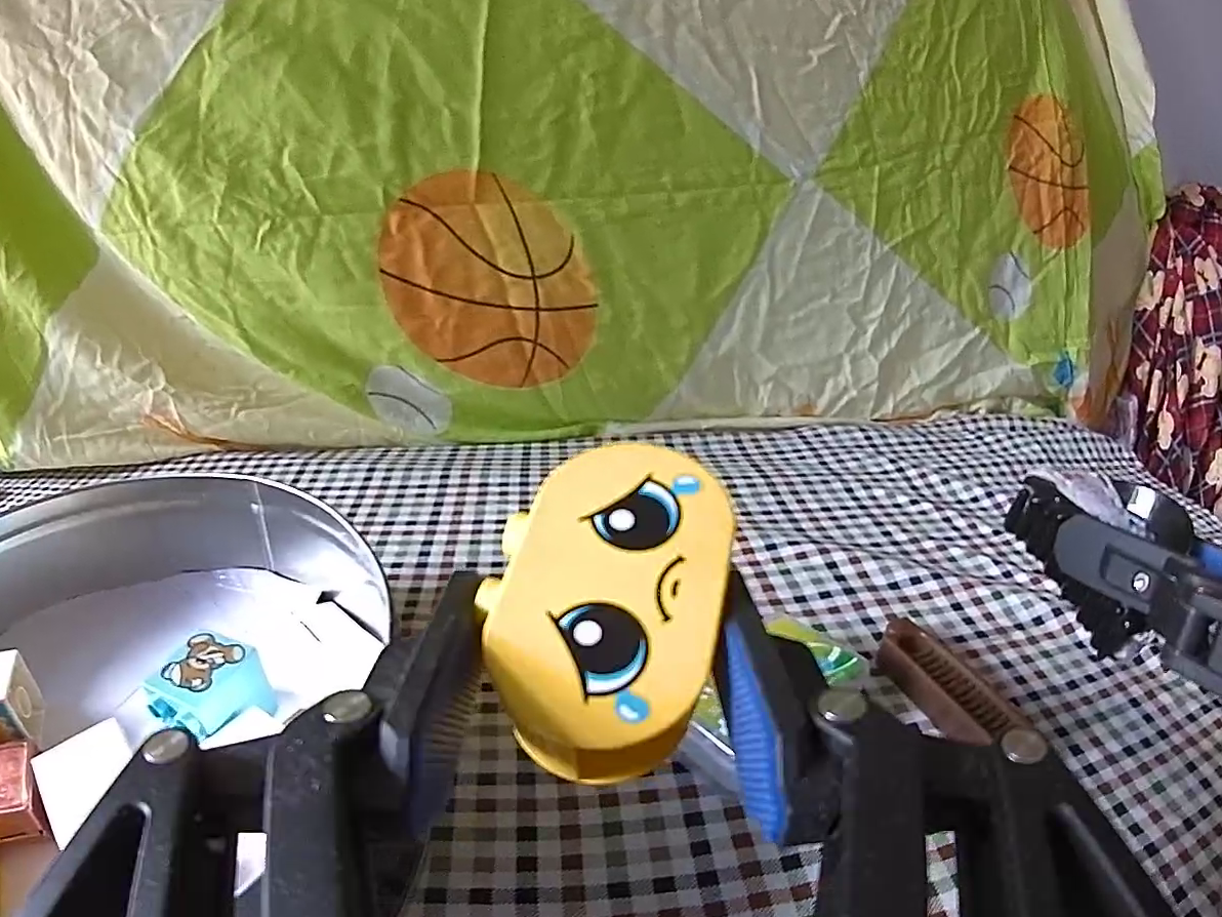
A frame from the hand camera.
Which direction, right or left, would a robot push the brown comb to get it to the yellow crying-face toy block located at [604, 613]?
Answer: Left
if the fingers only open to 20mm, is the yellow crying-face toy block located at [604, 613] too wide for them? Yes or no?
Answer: Yes
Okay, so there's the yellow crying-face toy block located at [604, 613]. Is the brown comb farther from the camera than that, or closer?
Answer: Farther
